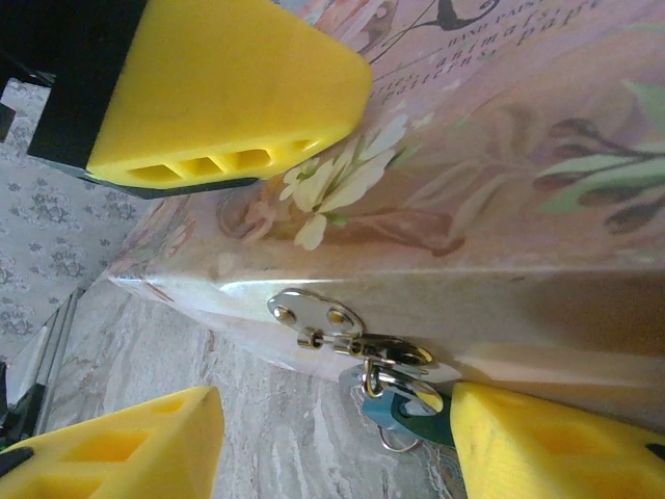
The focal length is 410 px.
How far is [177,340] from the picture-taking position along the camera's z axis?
0.922 ft

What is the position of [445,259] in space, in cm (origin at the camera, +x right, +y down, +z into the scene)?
(1.4, 0.1, 5.0)

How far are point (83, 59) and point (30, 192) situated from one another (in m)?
0.571

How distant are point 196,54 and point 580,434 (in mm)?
106

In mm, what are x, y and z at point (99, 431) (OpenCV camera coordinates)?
(-42, 32, 71)

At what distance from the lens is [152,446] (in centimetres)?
6.5

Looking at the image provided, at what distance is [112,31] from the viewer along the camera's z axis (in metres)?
0.092

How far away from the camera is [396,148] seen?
2.79 inches

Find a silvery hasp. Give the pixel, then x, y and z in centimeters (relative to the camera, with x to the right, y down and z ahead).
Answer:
(313,315), at (-0.4, 1.2, 7.7)

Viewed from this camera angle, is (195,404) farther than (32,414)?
No

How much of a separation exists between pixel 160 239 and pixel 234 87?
6.4cm

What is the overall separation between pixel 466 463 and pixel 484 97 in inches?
2.92

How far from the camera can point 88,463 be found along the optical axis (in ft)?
0.200

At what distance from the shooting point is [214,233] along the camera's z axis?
0.103m

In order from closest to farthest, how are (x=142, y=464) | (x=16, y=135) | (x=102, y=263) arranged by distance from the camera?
1. (x=142, y=464)
2. (x=16, y=135)
3. (x=102, y=263)

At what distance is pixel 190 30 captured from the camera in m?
0.090

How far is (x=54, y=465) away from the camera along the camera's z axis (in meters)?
0.060

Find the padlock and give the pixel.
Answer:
(376, 409)

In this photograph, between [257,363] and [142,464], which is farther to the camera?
[257,363]
